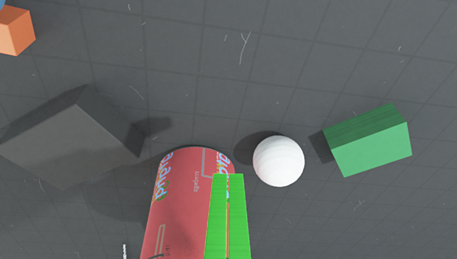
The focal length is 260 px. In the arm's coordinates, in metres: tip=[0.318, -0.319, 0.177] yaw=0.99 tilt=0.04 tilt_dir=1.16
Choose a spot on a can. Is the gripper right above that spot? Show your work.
Can: pixel (184, 203)
Spot straight below the gripper: (225, 95)
Gap right in the picture ≈ -0.031 m
Gap up in the picture ≈ -0.053 m
Picture right, in the arm's axes = (cos(yaw), sin(yaw)) = (cos(0.99), sin(0.99)) = (0.549, 0.836)
Picture up, in the arm's axes = (-sin(yaw), cos(yaw)) = (-0.836, 0.549)
Move = gap right × picture right + gap up × picture up = -0.031 × (0.549, 0.836) + (-0.053) × (-0.836, 0.549) = (0.027, -0.055) m
Goal = tip + move = (0.318, -0.319) + (0.027, -0.055) = (0.345, -0.374) m
Length of the move = √(0.027² + (-0.055)²) = 0.061 m
Lined up (within 0.02 m)? 0.061 ≥ 0.02, so no
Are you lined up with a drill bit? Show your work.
Drill bit: pixel (124, 251)
Spot straight below the gripper: (225, 95)
Gap right in the picture ≈ -0.146 m
Gap up in the picture ≈ -0.270 m
Picture right, in the arm's axes = (cos(yaw), sin(yaw)) = (cos(0.99), sin(0.99)) = (0.549, 0.836)
Picture up, in the arm's axes = (-sin(yaw), cos(yaw)) = (-0.836, 0.549)
Move = gap right × picture right + gap up × picture up = -0.146 × (0.549, 0.836) + (-0.270) × (-0.836, 0.549) = (0.146, -0.270) m
Goal = tip + move = (0.318, -0.319) + (0.146, -0.270) = (0.464, -0.589) m
Length of the move = √(0.146² + (-0.270)²) = 0.307 m
Lined up (within 0.02 m)? 0.307 ≥ 0.02, so no
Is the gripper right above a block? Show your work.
Block: pixel (369, 140)
Spot straight below the gripper: (225, 95)
Gap right in the picture ≈ 0.114 m
Gap up in the picture ≈ -0.027 m
Picture right, in the arm's axes = (cos(yaw), sin(yaw)) = (cos(0.99), sin(0.99)) = (0.549, 0.836)
Picture up, in the arm's axes = (-sin(yaw), cos(yaw)) = (-0.836, 0.549)
Move = gap right × picture right + gap up × picture up = 0.114 × (0.549, 0.836) + (-0.027) × (-0.836, 0.549) = (0.085, 0.080) m
Goal = tip + move = (0.318, -0.319) + (0.085, 0.080) = (0.403, -0.239) m
Length of the move = √(0.085² + 0.080²) = 0.117 m
Lined up (within 0.02 m)? 0.117 ≥ 0.02, so no
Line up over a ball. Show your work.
Ball: pixel (278, 161)
Spot straight below the gripper: (225, 95)
Gap right in the picture ≈ 0.040 m
Gap up in the picture ≈ -0.037 m
Picture right, in the arm's axes = (cos(yaw), sin(yaw)) = (cos(0.99), sin(0.99)) = (0.549, 0.836)
Picture up, in the arm's axes = (-sin(yaw), cos(yaw)) = (-0.836, 0.549)
Move = gap right × picture right + gap up × picture up = 0.040 × (0.549, 0.836) + (-0.037) × (-0.836, 0.549) = (0.053, 0.013) m
Goal = tip + move = (0.318, -0.319) + (0.053, 0.013) = (0.371, -0.306) m
Length of the move = √(0.053² + 0.013²) = 0.055 m
Already lined up (within 0.02 m)? 0.055 ≥ 0.02, so no
